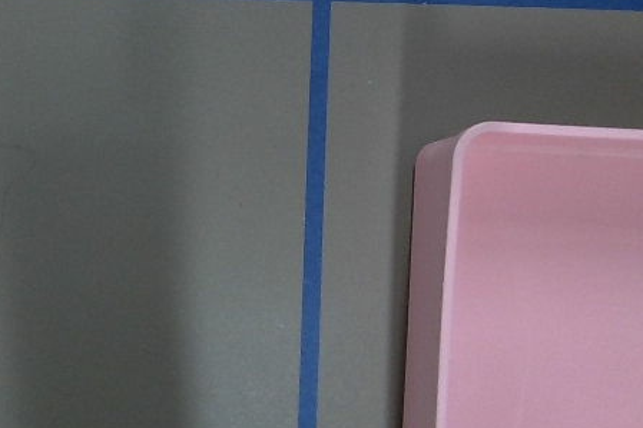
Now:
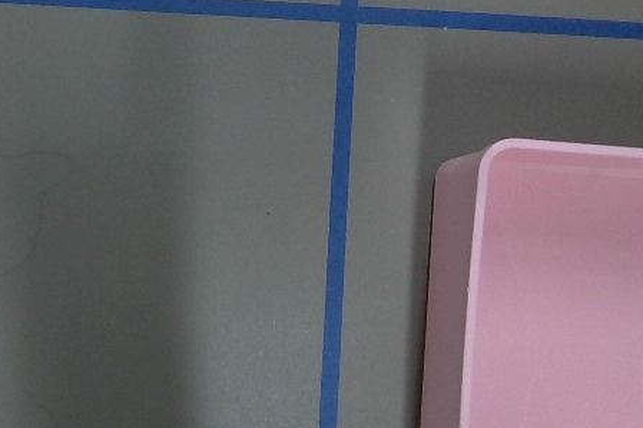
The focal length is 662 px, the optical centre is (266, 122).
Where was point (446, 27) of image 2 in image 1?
[425, 4]
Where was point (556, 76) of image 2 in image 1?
[543, 53]
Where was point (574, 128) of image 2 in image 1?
[563, 107]
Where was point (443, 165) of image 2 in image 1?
[422, 150]
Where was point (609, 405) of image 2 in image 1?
[602, 397]
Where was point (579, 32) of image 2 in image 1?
[567, 5]
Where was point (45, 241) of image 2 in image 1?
[8, 237]
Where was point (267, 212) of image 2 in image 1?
[239, 202]
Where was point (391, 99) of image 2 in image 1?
[369, 81]
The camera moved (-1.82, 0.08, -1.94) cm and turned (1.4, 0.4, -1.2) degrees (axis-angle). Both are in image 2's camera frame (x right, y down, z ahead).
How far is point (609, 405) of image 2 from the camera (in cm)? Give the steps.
Same point in image 1: (602, 397)
Lens distortion: small
With the camera's turn undone = (602, 397) rotated by (-1.4, -0.4, 1.2) degrees = (594, 422)
Shift in y = 422 − 405 = 17 px
Pixels from centre = 422 − 122 = 300 px
Depth = (focal length × move down − pixels from centre × move ahead) / shift = (662 × 0.08 − 300 × (-1.94)) / 17 = (52.96 − (-582)) / 17 = 634.96 / 17 = 37.4 cm
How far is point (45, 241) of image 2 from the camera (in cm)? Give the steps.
Same point in image 1: (8, 237)
Lens distortion: small
With the camera's turn undone = (8, 237) rotated by (-1.4, -0.4, 1.2) degrees = (-1, 249)
Shift in x = -1 − 45 = -46 px
Pixels from centre = -1 − 266 = -267 px
Depth = (focal length × move right − pixels from centre × move ahead) / shift = (662 × (-1.82) − (-267) × (-1.94)) / (-46) = (-1204.84 − 517.98) / (-46) = -1722.82 / (-46) = 37.5 cm
